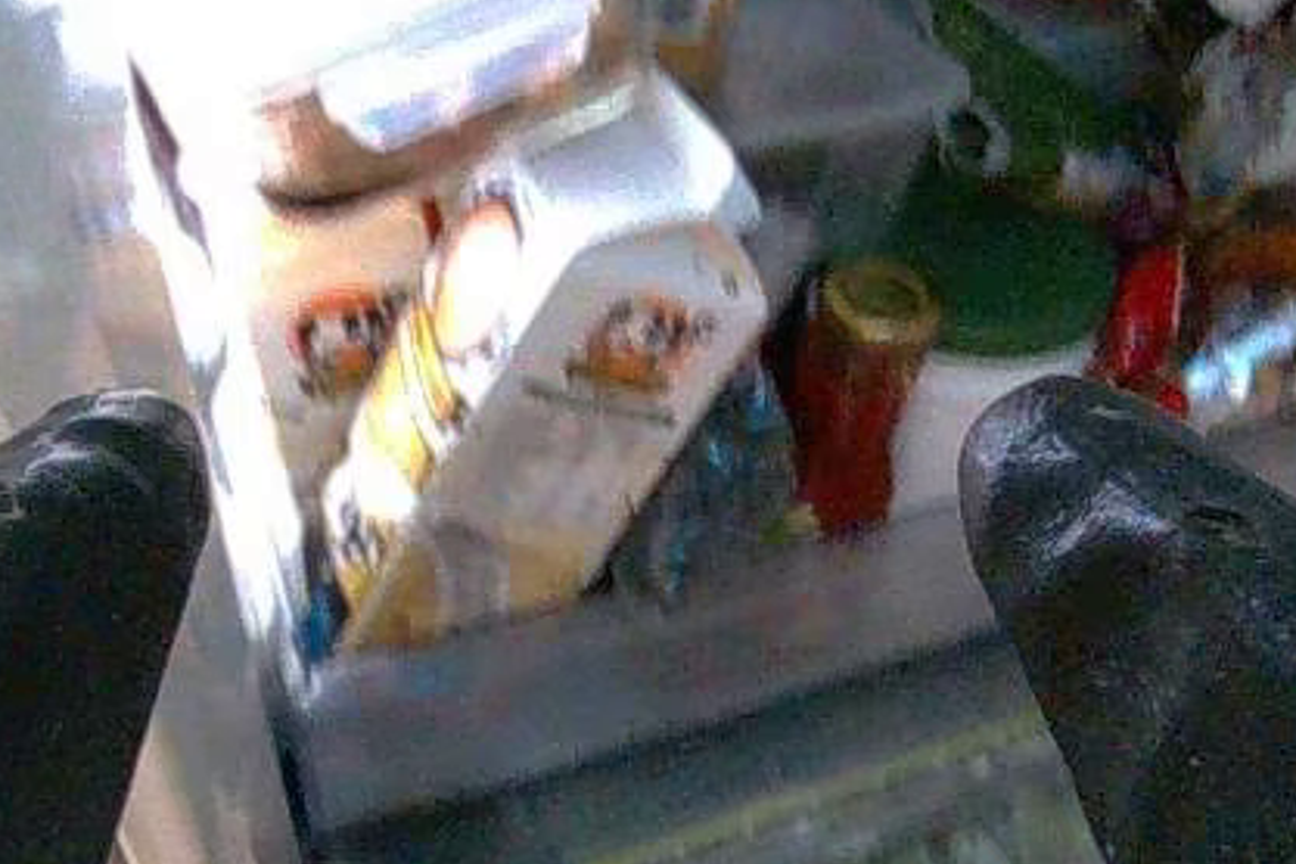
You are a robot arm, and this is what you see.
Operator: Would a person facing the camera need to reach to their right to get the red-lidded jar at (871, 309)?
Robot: no
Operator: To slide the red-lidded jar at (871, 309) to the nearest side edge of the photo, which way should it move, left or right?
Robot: right
